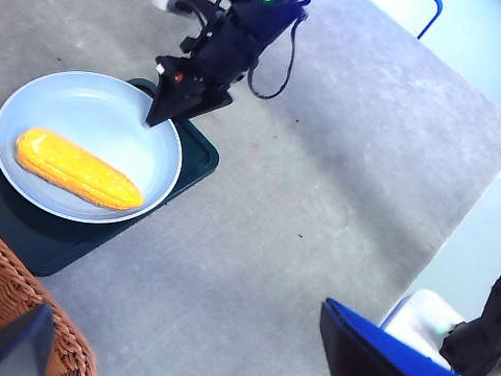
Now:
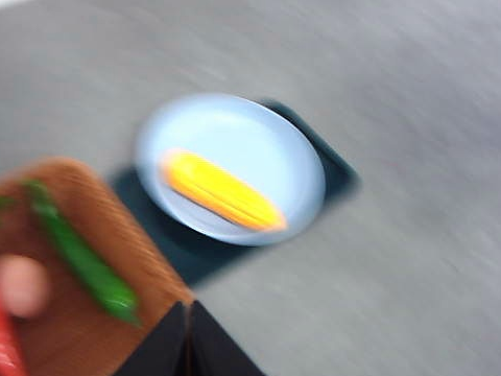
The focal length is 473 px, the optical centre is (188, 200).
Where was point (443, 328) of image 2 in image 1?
[289, 293]
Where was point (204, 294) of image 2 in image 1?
[57, 277]
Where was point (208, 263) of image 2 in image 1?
[62, 244]
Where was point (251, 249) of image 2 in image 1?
[108, 226]
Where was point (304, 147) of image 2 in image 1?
[164, 123]
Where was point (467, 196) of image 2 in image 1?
[313, 169]
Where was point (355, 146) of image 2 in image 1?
[214, 122]
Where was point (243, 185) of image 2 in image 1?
[100, 162]
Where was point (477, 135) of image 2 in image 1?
[324, 112]
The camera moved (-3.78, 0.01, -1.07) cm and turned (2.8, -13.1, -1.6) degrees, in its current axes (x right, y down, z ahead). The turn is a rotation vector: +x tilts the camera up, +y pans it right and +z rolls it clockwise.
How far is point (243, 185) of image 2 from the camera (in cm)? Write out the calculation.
Match in image 1: (100, 162)
Lens distortion: small
Without the rotation = (100, 162) rotated by (-2.8, 13.1, 1.6) degrees = (210, 185)
Disparity in x = 210 - 243 = -33 px
Pixels from centre = 210 - 188 = 22 px
Depth = (focal length · move right - pixels from centre · move ahead) / disparity = (473 · (-3.78) - 22 · (-1.07)) / (-33) = (-1787.94 - (-23.54)) / (-33) = -1764.4 / (-33) = 53.5 cm
